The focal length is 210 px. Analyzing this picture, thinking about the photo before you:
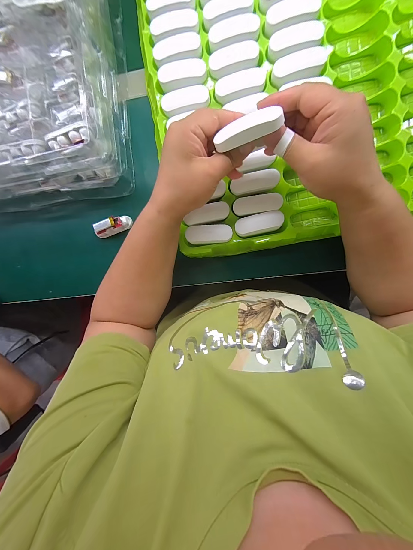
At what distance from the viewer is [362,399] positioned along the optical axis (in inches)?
6.49

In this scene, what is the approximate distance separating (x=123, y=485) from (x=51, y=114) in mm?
420

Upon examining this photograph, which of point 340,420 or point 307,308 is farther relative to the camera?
point 307,308

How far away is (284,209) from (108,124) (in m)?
0.275

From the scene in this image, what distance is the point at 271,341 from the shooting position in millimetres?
226

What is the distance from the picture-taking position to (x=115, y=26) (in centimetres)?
31.6

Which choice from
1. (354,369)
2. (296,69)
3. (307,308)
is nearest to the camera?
(354,369)

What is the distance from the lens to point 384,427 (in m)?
0.149

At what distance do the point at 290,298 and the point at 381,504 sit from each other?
6.79 inches

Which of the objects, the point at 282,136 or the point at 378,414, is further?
the point at 282,136

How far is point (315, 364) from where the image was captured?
19.5 centimetres

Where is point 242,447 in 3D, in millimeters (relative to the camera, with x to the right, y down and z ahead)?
(27, 132, 161)

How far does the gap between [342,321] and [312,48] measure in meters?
0.335

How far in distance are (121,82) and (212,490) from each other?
1.605ft

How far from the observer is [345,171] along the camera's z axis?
19.1 cm

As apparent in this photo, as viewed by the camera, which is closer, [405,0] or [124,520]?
[124,520]

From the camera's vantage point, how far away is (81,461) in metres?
0.147

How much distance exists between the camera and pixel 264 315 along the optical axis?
244 mm

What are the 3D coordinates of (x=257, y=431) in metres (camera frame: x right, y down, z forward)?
(0.041, 0.125, 0.169)

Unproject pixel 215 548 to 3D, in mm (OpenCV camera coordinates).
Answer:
(5, 157, 121)

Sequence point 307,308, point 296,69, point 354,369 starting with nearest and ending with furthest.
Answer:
point 354,369 < point 307,308 < point 296,69

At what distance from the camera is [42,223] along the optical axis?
387 mm
